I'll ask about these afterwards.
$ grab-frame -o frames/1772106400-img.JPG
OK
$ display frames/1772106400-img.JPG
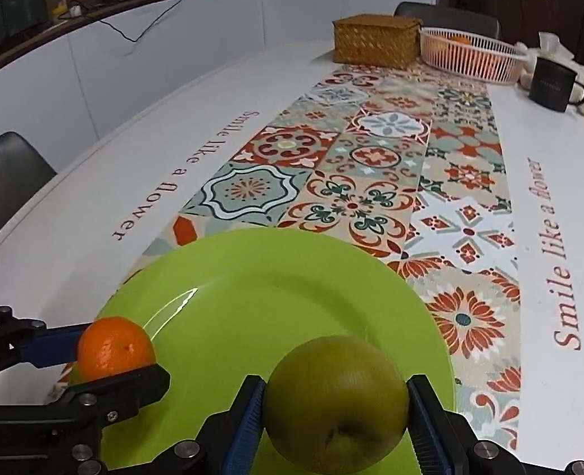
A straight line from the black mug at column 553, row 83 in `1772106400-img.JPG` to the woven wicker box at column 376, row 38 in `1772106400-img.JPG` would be 0.357 m long.
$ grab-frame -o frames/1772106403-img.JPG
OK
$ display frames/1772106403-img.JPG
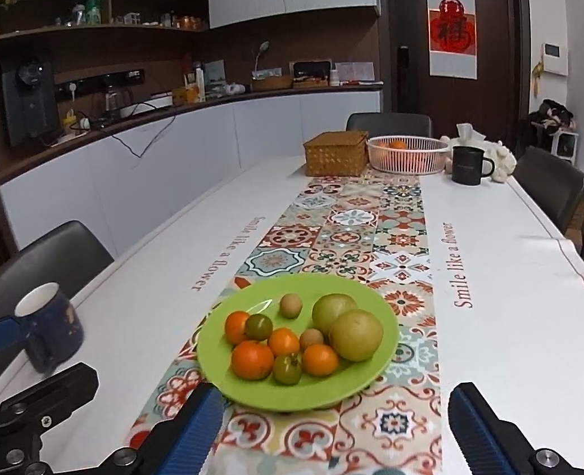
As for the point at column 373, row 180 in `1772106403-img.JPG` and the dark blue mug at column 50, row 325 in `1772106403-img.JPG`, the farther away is the point at column 373, row 180 in `1772106403-img.JPG`.
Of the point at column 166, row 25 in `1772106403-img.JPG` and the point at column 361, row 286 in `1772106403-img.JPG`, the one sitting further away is the point at column 166, row 25 in `1772106403-img.JPG`.
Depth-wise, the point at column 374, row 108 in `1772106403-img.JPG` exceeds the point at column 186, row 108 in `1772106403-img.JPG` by 0.268 m.
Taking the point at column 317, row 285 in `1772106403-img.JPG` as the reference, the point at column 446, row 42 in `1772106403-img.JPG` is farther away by 1.493 m.
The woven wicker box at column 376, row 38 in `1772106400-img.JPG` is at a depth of 0.607 m.
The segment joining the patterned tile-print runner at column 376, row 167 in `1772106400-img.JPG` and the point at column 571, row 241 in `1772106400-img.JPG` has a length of 0.204 m.
